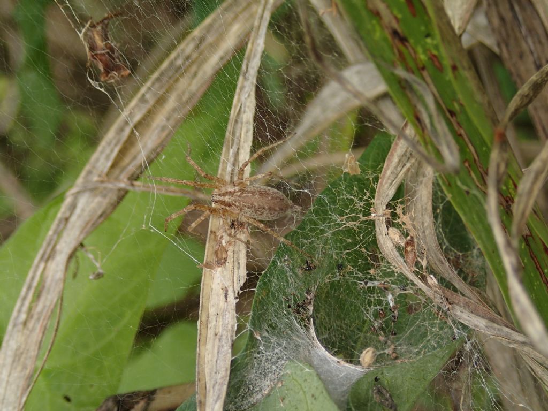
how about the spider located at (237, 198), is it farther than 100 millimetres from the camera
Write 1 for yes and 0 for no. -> 0
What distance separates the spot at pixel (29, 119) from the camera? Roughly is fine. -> 80 millimetres
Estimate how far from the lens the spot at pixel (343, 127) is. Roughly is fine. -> 83 millimetres
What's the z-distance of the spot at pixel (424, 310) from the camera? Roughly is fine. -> 74 millimetres
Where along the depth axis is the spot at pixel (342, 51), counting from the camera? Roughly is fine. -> 83 millimetres
